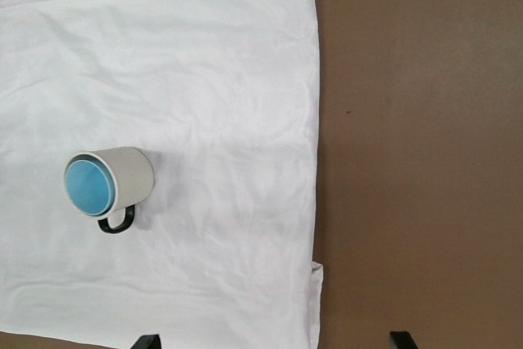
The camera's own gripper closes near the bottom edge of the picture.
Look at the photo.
- Move the jaws to point at the blue cup at 90,185: how far each way (cm)? Use a full sentence.
- Relative to where the gripper currently aims, the blue cup at 90,185 lies 26.5 cm to the left and 3.8 cm up.
- Approach-axis distance from fingertips to the blue cup at 90,185, please. Measure in cm. Use a full sentence.
- The axial distance from the jaws to the blue cup at 90,185 is 35.2 cm.
